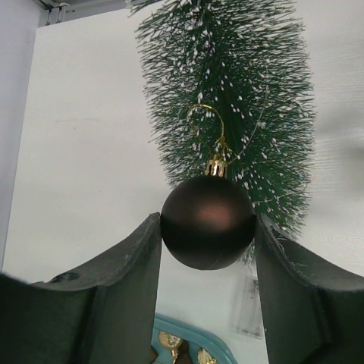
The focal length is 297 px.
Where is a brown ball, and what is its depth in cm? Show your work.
Pixel: (207, 222)
Endpoints: (167, 196), (246, 249)
Apparent span = √((246 − 167)² + (249 − 196)²) = 95 px
Actual span ≈ 4.4 cm
Distance from the camera = focal length × actual span ÷ apparent span = 297 × 4.4 ÷ 95 = 13.8 cm
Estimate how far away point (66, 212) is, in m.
0.542
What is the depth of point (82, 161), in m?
0.547
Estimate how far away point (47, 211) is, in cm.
55.5
